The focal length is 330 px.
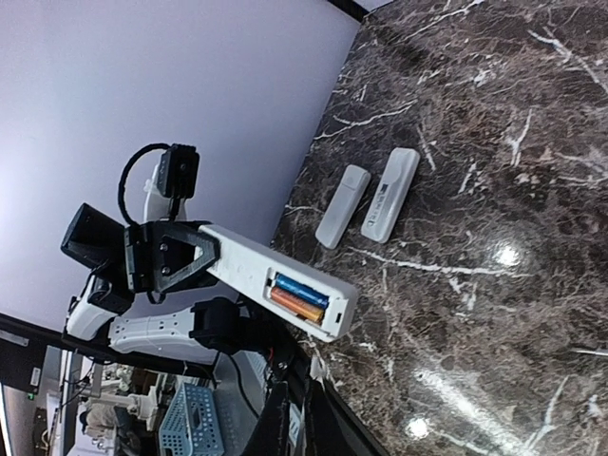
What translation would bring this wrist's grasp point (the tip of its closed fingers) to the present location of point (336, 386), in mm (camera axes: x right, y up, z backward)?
(57, -165, -316)

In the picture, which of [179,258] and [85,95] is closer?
[179,258]

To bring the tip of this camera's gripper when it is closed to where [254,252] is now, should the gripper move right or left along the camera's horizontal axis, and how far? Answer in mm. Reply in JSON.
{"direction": "left", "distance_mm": 29}

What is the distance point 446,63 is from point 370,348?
0.41 metres

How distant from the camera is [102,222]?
12.49 inches

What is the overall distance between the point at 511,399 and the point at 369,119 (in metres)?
0.47

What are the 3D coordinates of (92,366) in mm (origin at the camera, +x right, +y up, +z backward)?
(-577, -392, -747)

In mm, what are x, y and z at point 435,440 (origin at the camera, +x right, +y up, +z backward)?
(142, -214, -259)

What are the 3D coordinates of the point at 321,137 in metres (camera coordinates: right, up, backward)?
(0.056, 0.192, -0.667)

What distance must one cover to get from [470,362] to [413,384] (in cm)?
7.3

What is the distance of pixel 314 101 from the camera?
720 mm

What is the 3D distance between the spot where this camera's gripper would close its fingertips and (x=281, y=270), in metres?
0.12

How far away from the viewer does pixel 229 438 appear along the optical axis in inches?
23.96

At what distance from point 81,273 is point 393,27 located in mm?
828

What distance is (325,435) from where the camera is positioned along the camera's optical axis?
6.4 cm

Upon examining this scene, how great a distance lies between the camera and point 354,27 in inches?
28.34

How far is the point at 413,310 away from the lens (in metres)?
0.35

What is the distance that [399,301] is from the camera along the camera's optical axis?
369 millimetres

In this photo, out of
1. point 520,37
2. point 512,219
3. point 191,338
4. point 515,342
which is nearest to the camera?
point 515,342

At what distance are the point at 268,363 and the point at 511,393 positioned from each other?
42.6 centimetres

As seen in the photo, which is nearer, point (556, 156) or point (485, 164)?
point (556, 156)

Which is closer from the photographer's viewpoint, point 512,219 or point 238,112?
point 512,219

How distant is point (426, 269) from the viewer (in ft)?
1.15

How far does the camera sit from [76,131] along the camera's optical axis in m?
0.54

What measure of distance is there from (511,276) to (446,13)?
0.44 m

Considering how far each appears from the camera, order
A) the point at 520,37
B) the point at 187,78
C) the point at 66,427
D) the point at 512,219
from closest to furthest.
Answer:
1. the point at 512,219
2. the point at 520,37
3. the point at 187,78
4. the point at 66,427

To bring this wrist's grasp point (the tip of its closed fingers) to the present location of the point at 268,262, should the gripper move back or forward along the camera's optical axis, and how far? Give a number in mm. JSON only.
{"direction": "forward", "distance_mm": 127}
